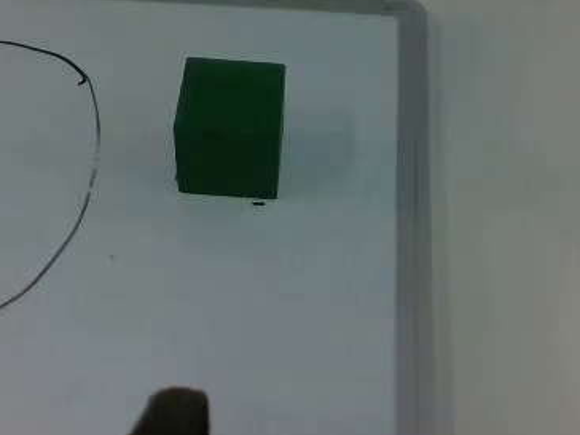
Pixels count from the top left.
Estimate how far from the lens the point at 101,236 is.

47.1 centimetres

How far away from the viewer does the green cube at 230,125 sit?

45.2 centimetres

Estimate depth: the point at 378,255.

46.8 centimetres

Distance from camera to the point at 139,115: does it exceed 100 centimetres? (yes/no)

No

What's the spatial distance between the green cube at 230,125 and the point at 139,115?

9.3 centimetres

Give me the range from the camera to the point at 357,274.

46.0 centimetres

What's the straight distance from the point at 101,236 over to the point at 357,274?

12.6 centimetres

